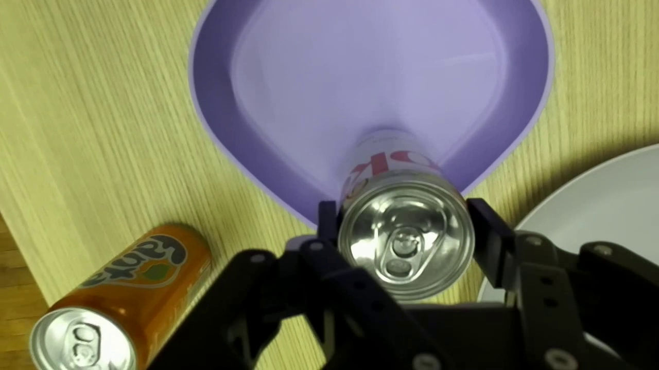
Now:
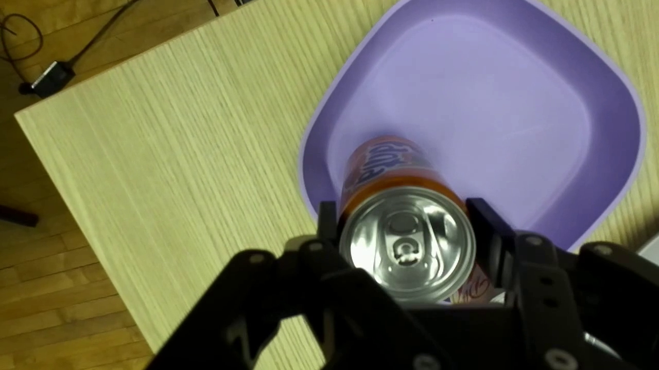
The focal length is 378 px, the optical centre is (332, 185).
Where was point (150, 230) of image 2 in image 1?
[35, 129]
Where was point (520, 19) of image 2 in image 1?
out of view
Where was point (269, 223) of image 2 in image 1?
[167, 134]
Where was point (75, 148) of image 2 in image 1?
out of view
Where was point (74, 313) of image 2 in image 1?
[4, 260]
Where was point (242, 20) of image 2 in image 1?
out of view
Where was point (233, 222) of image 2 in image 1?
[128, 129]
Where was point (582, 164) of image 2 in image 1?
[496, 103]
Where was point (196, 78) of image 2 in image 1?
out of view
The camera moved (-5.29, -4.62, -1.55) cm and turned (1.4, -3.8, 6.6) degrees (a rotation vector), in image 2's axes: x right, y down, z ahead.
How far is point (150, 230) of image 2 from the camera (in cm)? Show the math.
Match in image 1: (35, 129)
Lens distortion: small
With the camera's turn undone = (35, 129) rotated by (-1.4, 3.8, -6.6) degrees = (70, 172)
Disparity in x = 70 − 150 = -80 px
Pixels from centre = 70 − 332 = -262 px
Depth = (focal length × move right − pixels from centre × move ahead) ÷ disparity = (378 × (-5.29) − (-262) × (-1.55)) ÷ (-80) = (-1999.62 − 406.1) ÷ (-80) = -2405.72 ÷ (-80) = 30.1 cm
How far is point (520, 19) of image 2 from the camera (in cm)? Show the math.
Match in image 1: out of view, so can't triangulate
Depth by eye ≈ 22.8 cm
